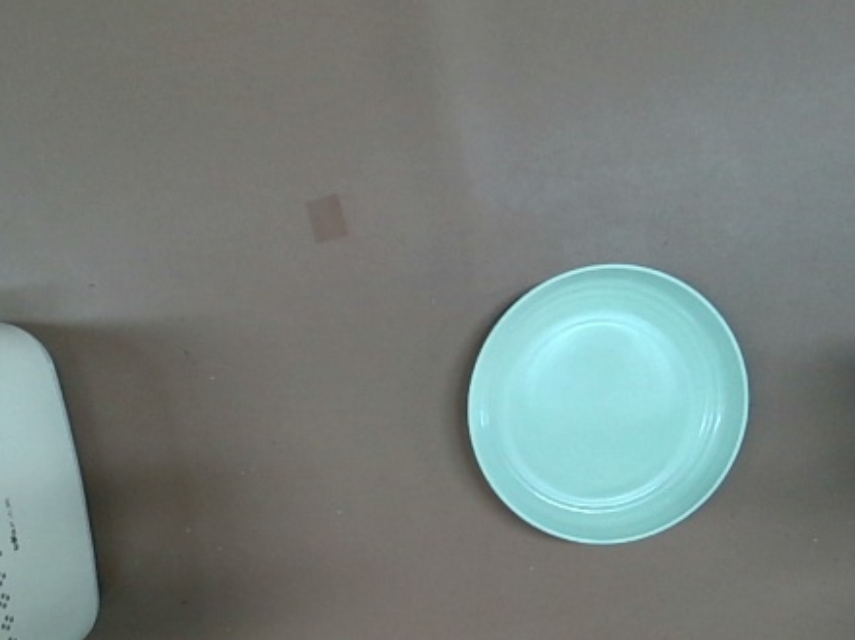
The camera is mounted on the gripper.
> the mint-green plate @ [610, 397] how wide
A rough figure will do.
Roughly 0.20 m.
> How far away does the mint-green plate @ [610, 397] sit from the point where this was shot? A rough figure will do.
Depth: 0.55 m.
